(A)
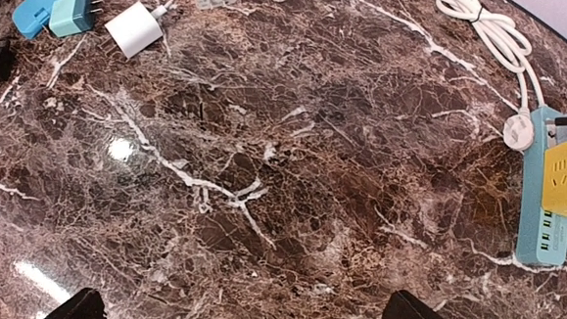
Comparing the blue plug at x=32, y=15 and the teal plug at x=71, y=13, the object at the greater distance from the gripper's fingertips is the blue plug.
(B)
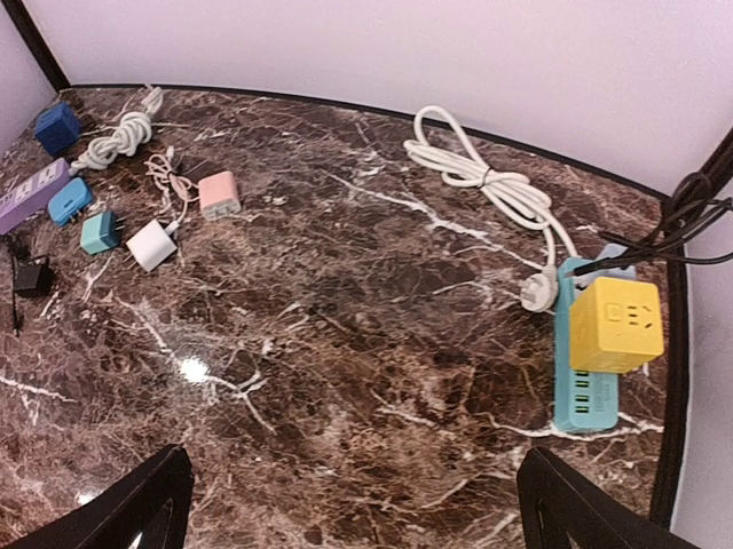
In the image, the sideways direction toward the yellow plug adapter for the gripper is right.
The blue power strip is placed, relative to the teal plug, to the right in this shot.
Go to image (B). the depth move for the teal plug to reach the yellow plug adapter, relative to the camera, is closer
